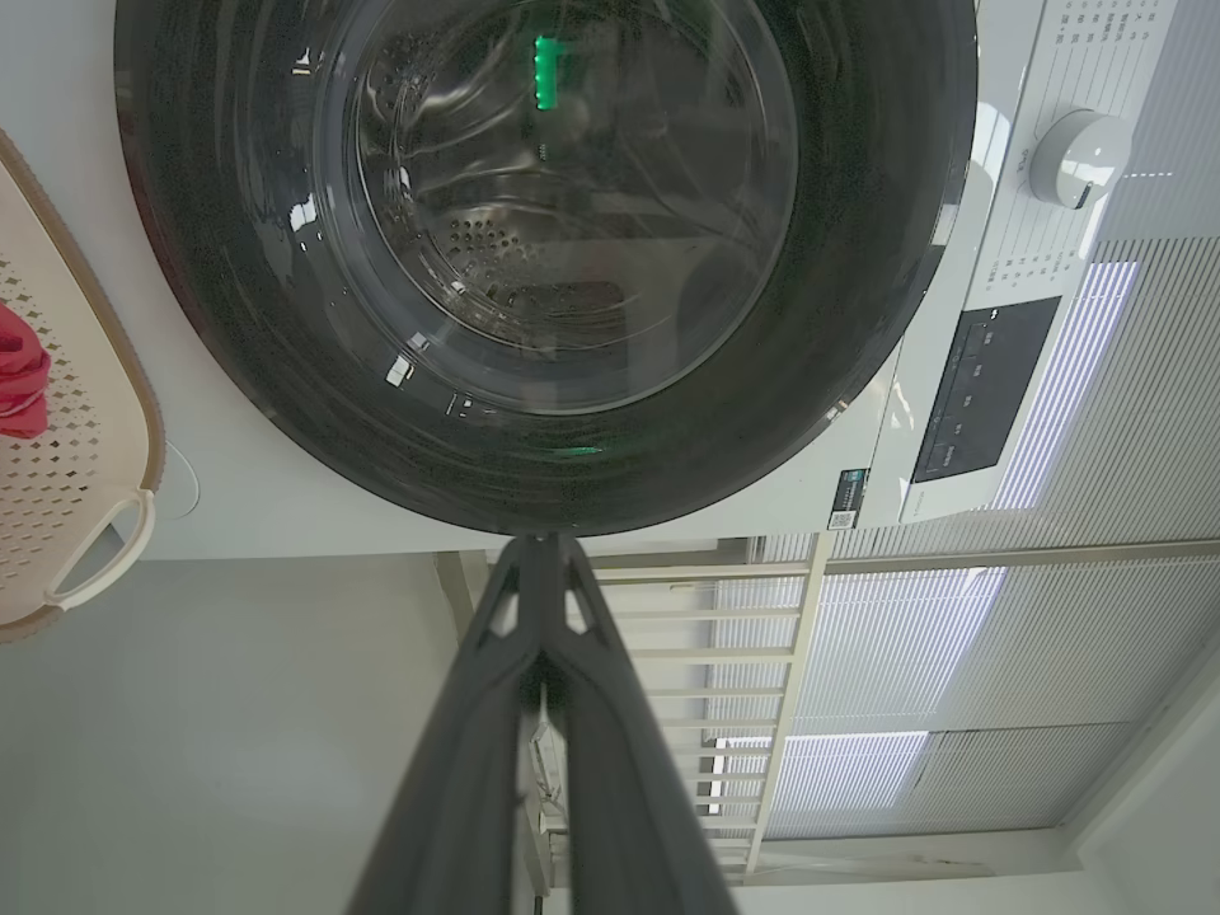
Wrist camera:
Q: With the camera held level facing north, which way from centre lies the knob, east or west?
A: East
Q: If this photo were printed on thin paper and viewed from the front, which side would the knob be on, right or left?
A: Right
